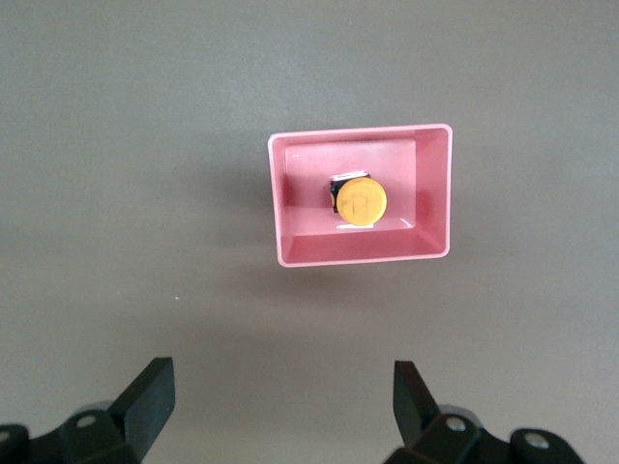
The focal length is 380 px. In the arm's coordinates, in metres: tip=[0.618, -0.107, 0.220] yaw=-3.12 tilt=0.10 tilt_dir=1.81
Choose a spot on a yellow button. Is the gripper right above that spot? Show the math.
Yellow button: pixel (362, 197)
Where the gripper would land: (293, 267)
Error right in the picture ≈ 0.055 m
Error up in the picture ≈ 0.059 m
Picture right, in the arm's axes = (cos(yaw), sin(yaw)) = (cos(-3.12), sin(-3.12)) = (-1.000, -0.022)
Picture up, in the arm's axes = (-sin(yaw), cos(yaw)) = (0.022, -1.000)
Move = error right * picture right + error up * picture up = 0.055 * (-1.000, -0.022) + 0.059 * (0.022, -1.000) = (-0.054, -0.060) m
New position = tip + move = (0.618, -0.107) + (-0.054, -0.060) = (0.564, -0.167) m
Length of the move = sqrt((-0.054)^2 + (-0.060)^2) = 0.081 m
Lined up (within 0.02 m)? 0.081 >= 0.02, so no
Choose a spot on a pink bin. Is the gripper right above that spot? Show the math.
Pink bin: pixel (407, 159)
Where the gripper would land: (293, 267)
Error right in the picture ≈ 0.112 m
Error up in the picture ≈ 0.087 m
Picture right, in the arm's axes = (cos(yaw), sin(yaw)) = (cos(-3.12), sin(-3.12)) = (-1.000, -0.022)
Picture up, in the arm's axes = (-sin(yaw), cos(yaw)) = (0.022, -1.000)
Move = error right * picture right + error up * picture up = 0.112 * (-1.000, -0.022) + 0.087 * (0.022, -1.000) = (-0.110, -0.089) m
New position = tip + move = (0.618, -0.107) + (-0.110, -0.089) = (0.508, -0.196) m
Length of the move = sqrt((-0.110)^2 + (-0.089)^2) = 0.141 m
Lined up (within 0.02 m)? 0.141 >= 0.02, so no
